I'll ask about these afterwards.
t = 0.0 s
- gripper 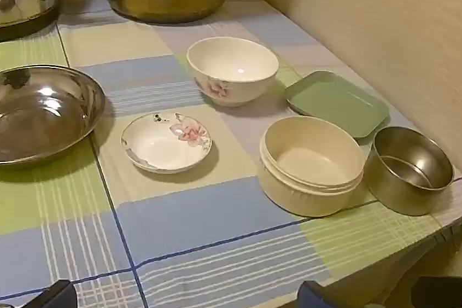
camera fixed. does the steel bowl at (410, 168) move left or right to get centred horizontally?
left
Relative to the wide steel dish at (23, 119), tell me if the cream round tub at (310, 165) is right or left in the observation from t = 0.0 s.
right
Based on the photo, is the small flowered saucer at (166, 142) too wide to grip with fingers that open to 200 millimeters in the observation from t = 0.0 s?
nope
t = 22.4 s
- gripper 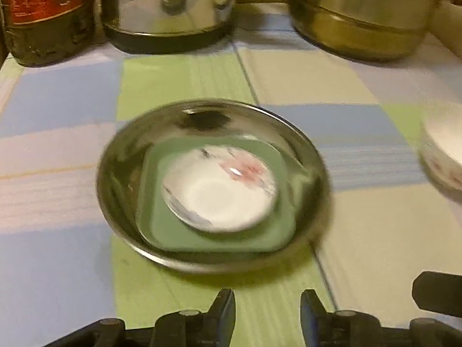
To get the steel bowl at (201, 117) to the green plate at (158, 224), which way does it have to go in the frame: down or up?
down
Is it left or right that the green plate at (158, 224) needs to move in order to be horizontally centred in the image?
right
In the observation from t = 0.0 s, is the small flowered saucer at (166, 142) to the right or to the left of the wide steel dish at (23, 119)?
right
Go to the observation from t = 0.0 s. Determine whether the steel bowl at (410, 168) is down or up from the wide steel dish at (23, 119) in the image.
down
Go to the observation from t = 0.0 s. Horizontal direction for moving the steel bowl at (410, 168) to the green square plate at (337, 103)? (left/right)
left
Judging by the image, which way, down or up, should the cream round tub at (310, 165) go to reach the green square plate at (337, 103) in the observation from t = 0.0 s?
up
